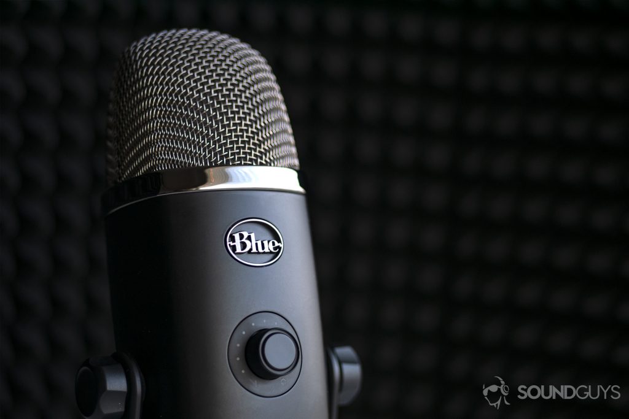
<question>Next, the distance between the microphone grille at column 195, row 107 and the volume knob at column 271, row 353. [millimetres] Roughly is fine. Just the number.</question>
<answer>106</answer>
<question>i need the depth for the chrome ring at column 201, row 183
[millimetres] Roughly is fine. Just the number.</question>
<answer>352</answer>
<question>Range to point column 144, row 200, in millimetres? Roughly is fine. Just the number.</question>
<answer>359</answer>
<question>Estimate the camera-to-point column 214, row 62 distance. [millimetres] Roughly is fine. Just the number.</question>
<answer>373</answer>
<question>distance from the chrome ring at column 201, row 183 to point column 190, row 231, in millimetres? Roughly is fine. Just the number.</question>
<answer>20</answer>
